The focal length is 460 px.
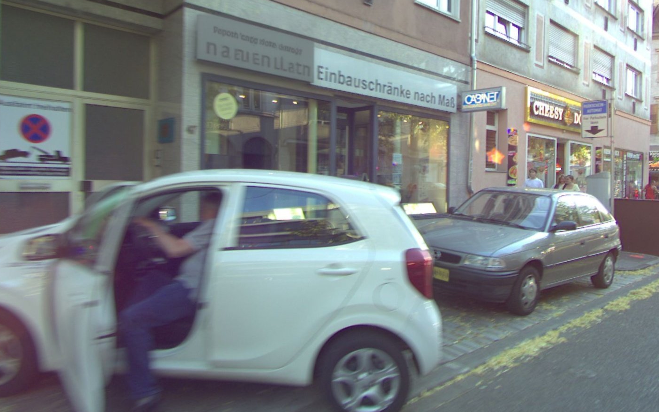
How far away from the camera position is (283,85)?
786cm

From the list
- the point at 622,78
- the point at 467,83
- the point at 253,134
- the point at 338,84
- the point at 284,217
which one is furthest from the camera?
the point at 253,134

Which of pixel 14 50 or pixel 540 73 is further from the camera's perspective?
pixel 540 73

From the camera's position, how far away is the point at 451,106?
36.3 ft

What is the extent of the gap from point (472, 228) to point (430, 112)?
5397 millimetres

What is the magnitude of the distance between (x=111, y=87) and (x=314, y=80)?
3.32 m

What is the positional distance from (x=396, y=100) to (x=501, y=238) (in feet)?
16.8

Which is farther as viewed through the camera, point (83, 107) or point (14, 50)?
point (83, 107)

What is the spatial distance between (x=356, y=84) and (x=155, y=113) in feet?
12.1

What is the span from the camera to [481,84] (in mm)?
12299

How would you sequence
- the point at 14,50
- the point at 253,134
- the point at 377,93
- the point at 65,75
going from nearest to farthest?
1. the point at 14,50
2. the point at 65,75
3. the point at 377,93
4. the point at 253,134

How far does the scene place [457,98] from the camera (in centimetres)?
1121

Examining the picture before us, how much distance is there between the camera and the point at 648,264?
8731 mm

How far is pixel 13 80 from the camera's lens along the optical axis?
19.8 feet

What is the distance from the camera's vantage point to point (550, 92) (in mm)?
14983

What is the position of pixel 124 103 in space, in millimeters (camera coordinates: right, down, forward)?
(-3215, -1543, 7085)

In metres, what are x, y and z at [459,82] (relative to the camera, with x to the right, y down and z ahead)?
(3.22, -2.97, 11.55)

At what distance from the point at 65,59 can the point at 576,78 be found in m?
16.4

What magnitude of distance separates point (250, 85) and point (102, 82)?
7.35 feet

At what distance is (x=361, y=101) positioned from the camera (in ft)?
30.5

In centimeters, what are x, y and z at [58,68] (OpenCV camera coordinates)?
(-387, -189, 639)

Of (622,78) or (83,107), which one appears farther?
(622,78)

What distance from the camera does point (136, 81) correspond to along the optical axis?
7260 millimetres
